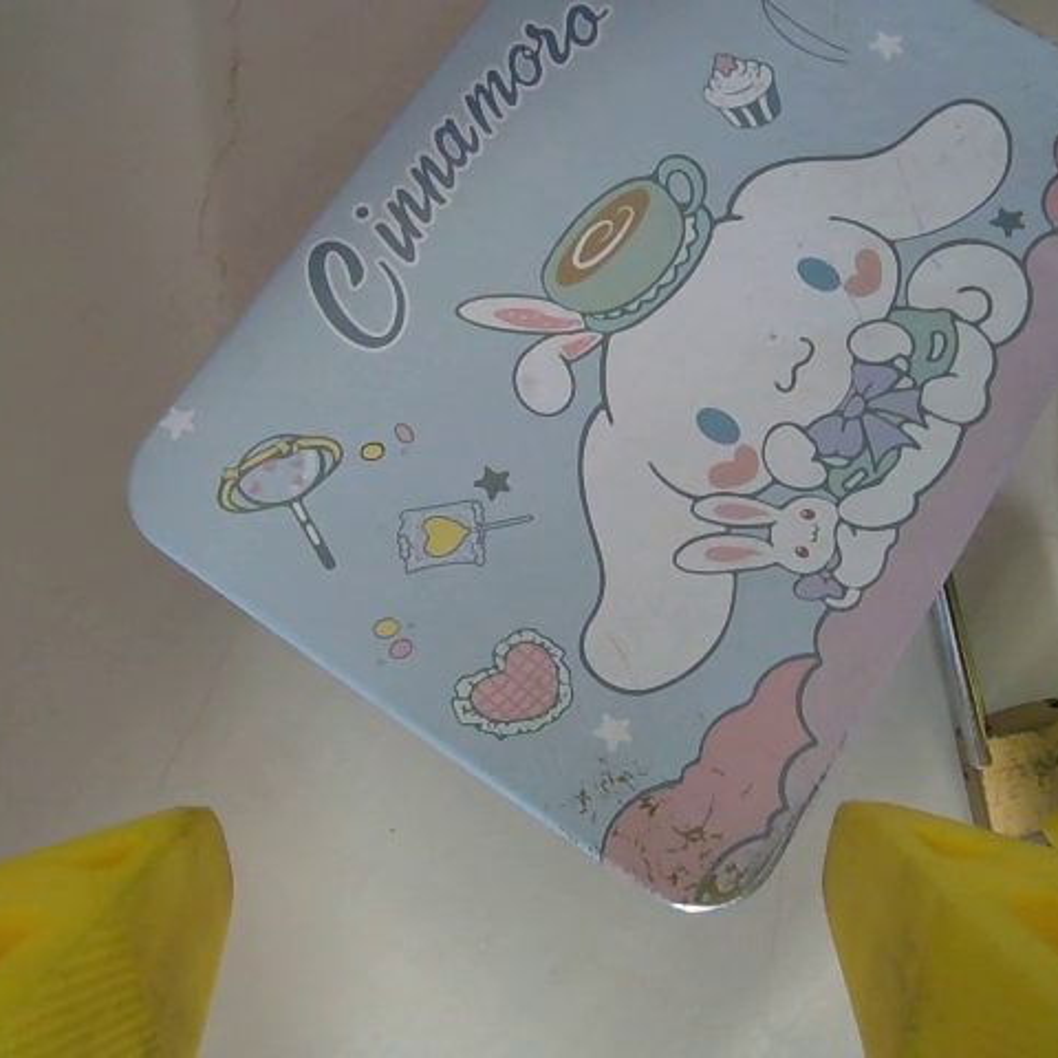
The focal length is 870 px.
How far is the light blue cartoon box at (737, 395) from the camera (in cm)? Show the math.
Physical size ≈ 12.9 cm
Edges: (360, 169), (970, 535)
Apparent size = √((970 − 360)² + (535 − 169)²) = 711 px
Distance = focal length × physical size / apparent size = 870 × 12.9 / 711 = 15.8 cm
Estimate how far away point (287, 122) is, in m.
0.249
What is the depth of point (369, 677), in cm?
14.5
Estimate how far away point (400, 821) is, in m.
0.212
